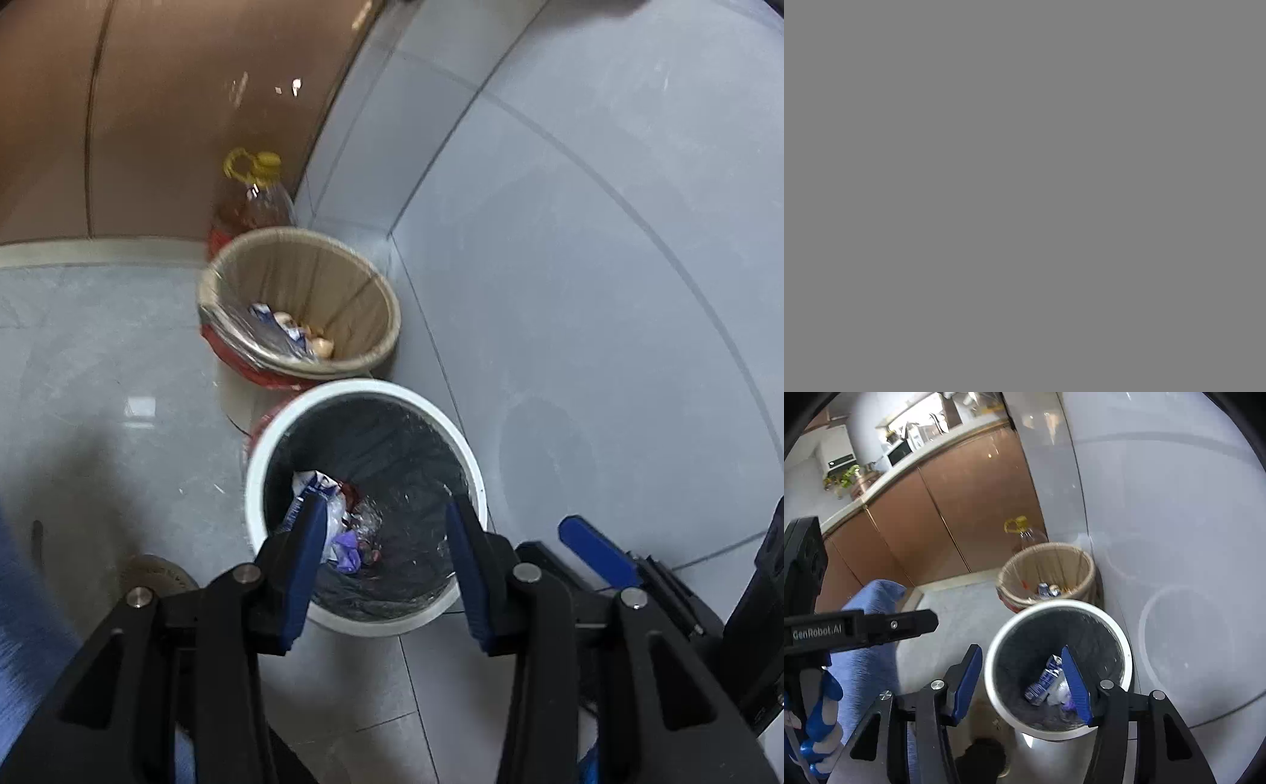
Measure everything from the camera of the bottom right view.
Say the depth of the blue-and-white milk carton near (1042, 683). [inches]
15.9 inches
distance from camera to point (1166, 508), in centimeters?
10.6 centimeters
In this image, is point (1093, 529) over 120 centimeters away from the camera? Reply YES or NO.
NO
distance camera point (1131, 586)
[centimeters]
25.5 centimeters
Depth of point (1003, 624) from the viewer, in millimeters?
794 millimeters
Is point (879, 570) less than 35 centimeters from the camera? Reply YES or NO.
NO
